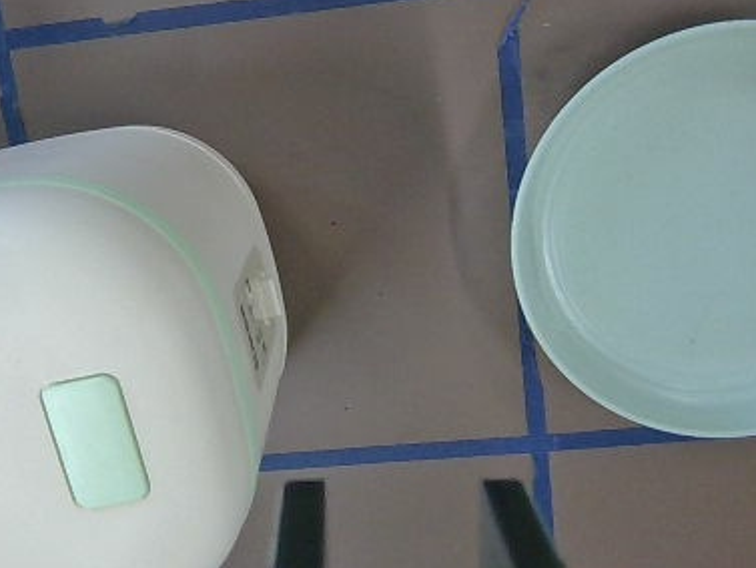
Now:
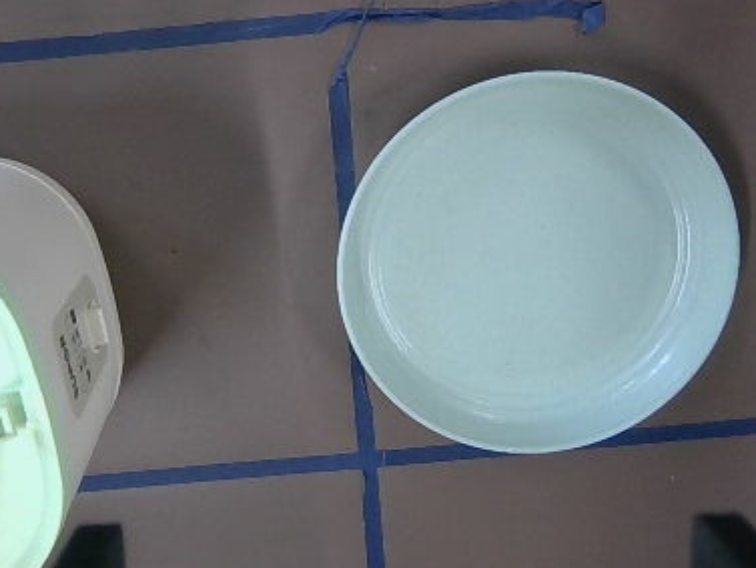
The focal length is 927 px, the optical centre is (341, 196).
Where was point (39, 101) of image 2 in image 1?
[196, 70]
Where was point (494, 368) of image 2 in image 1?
[677, 346]
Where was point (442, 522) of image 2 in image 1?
[617, 511]
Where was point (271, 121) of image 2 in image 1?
[437, 84]
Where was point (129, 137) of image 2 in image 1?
[288, 105]
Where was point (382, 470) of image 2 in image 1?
[553, 455]
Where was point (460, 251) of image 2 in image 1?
[641, 220]
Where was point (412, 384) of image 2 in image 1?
[588, 363]
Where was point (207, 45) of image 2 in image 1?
[370, 5]
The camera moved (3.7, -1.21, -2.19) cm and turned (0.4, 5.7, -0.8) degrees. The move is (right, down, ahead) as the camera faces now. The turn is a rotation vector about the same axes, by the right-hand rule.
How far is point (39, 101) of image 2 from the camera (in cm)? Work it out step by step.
Same point in image 1: (196, 70)
Lens distortion: small
With the camera's turn undone = (196, 70) rotated by (-0.4, -5.7, 0.8) degrees = (102, 71)
Disparity in x = 102 - 39 = 63 px
Pixels from centre = 102 - 341 = -239 px
Depth = (focal length × move right - pixels from centre × move ahead) / disparity = (927 × 3.7 - (-239) × (-2.19)) / 63 = (3429.9 - 523.41) / 63 = 2906.49 / 63 = 46.1 cm
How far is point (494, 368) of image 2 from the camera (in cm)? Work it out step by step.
Same point in image 1: (677, 346)
Lens distortion: small
With the camera's turn undone = (677, 346) rotated by (-0.4, -5.7, 0.8) degrees = (574, 352)
Disparity in x = 574 - 494 = 80 px
Pixels from centre = 574 - 341 = 233 px
Depth = (focal length × move right - pixels from centre × move ahead) / disparity = (927 × 3.7 - 233 × (-2.19)) / 80 = (3429.9 - (-510.27)) / 80 = 3940.17 / 80 = 49.3 cm
